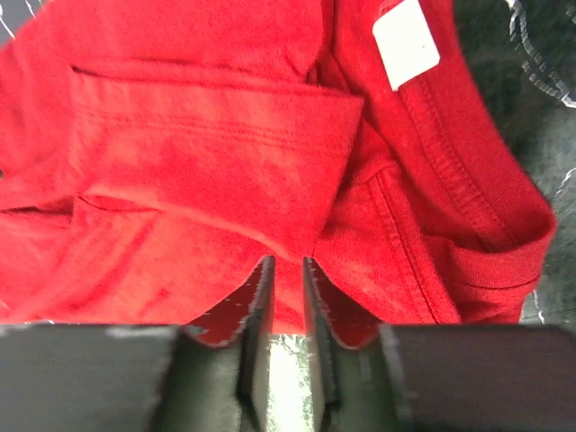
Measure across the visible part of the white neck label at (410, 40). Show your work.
Physical span ≈ 1.9 cm
Endpoints: (380, 53), (430, 33)
Apparent span = √((430 - 380)² + (53 - 33)²) = 54 px
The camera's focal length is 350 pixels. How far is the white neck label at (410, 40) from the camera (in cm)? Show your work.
Distance = focal length · physical span / apparent span = 350 · 1.9 / 54 = 12.3 cm
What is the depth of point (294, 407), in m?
0.24
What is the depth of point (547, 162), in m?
0.13
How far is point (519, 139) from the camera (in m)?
0.14
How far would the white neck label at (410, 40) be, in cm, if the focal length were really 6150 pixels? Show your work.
Distance = focal length · physical span / apparent span = 6150 · 1.9 / 54 = 216.4 cm
